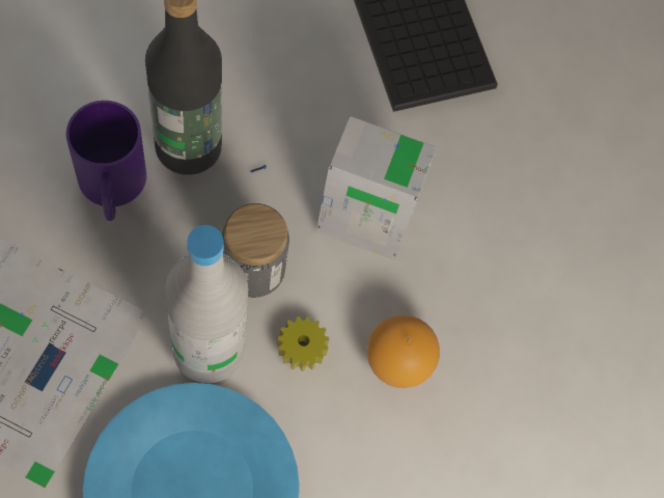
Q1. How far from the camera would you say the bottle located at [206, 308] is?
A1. About 1.04 m

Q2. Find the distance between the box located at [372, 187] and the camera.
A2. About 1.16 m

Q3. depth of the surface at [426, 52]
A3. About 1.39 m

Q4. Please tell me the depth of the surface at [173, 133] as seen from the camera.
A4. About 1.23 m

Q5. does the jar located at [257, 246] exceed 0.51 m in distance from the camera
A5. Yep

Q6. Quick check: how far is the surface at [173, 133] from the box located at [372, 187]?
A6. About 0.23 m

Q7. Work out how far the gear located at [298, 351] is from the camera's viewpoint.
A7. About 1.23 m

